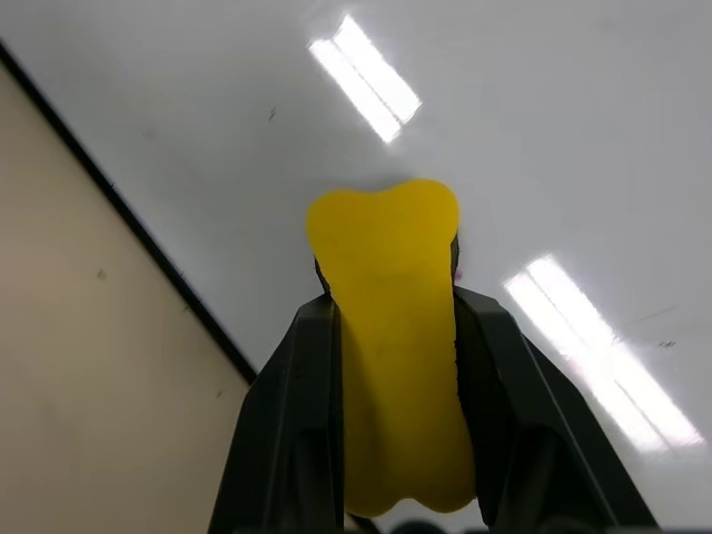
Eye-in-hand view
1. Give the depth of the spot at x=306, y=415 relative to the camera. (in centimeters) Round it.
Maybe 6 cm.
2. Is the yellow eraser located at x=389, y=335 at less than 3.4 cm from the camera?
nope
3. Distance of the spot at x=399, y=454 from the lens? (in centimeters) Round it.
The spot at x=399, y=454 sits about 8 cm away.
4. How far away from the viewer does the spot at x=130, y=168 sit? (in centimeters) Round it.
11 cm from the camera.
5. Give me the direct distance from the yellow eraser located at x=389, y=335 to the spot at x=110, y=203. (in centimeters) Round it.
They're about 8 cm apart.
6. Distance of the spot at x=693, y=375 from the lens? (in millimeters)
Around 102 mm.
